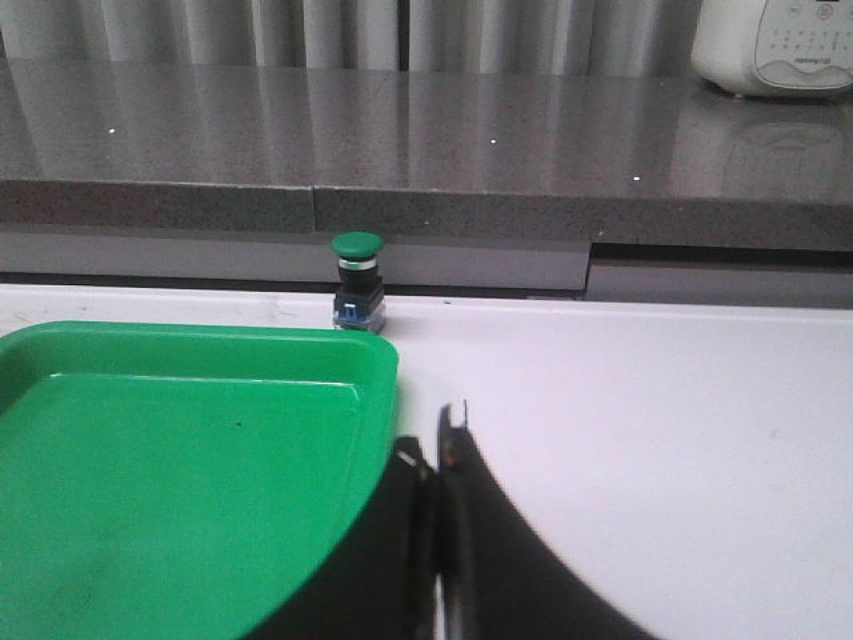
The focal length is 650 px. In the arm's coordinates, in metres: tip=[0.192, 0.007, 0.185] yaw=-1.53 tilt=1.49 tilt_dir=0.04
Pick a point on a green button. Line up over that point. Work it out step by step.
Green button: at (357, 280)
Going straight down, the gripper lands: below the image
Offset right in the image ≈ -0.054 m
Offset up in the image ≈ 0.338 m
Image right, in the arm's axes = (cos(yaw), sin(yaw)) = (cos(-1.53), sin(-1.53)) = (0.041, -0.999)
Image up, in the arm's axes = (-sin(yaw), cos(yaw)) = (0.999, 0.041)
Move = offset right · image right + offset up · image up = -0.054 · (0.041, -0.999) + 0.338 · (0.999, 0.041) = (0.335, 0.068) m
New position = tip + move = (0.192, 0.007) + (0.335, 0.068) = (0.527, 0.075) m
Distance to move = √(0.335² + 0.068²) = 0.342 m
Lined up already (within 0.02 m)? 0.342 ≥ 0.02, so no
